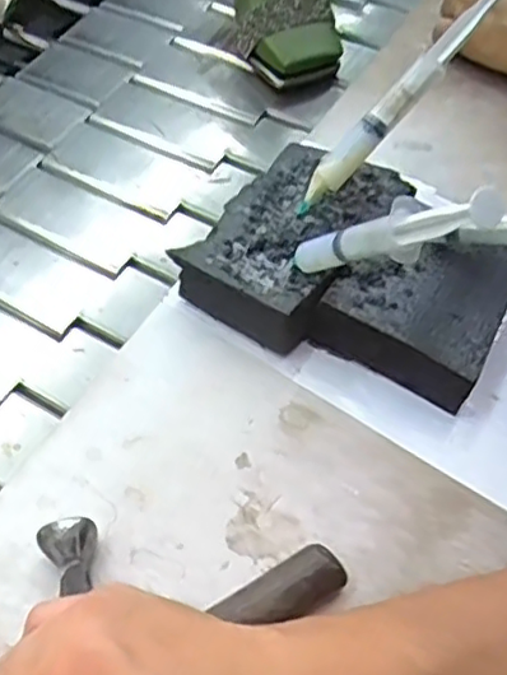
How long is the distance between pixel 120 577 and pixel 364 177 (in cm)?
27.1

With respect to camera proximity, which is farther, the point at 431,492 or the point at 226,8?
the point at 226,8

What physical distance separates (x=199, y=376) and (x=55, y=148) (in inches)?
11.84

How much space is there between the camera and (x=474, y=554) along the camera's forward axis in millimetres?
358

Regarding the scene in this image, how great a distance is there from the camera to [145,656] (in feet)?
0.776

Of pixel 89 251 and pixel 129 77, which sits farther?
pixel 129 77

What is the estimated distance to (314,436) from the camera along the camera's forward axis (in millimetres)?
392

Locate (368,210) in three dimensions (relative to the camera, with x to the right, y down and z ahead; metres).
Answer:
(0.063, -0.070, 0.447)

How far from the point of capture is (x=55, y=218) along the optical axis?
0.566m

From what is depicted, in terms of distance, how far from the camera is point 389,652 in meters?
0.258

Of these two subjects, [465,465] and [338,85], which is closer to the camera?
[465,465]

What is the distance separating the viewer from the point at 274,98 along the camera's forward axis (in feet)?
2.159

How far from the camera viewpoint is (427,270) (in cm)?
41.9

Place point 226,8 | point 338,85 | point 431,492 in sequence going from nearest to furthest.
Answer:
point 431,492 < point 338,85 < point 226,8

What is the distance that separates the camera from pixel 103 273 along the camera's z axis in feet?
1.744

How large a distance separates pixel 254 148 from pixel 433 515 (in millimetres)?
354

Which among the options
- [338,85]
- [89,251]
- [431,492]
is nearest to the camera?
[431,492]

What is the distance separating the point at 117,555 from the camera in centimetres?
34.6

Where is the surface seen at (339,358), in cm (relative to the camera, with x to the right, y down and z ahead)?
(4.6, 1.3, 42.2)

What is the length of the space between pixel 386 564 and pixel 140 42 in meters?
0.570

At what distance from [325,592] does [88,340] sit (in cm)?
24.2

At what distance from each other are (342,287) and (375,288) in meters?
0.017

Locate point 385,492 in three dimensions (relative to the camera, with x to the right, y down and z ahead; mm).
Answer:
(64, 78, 376)
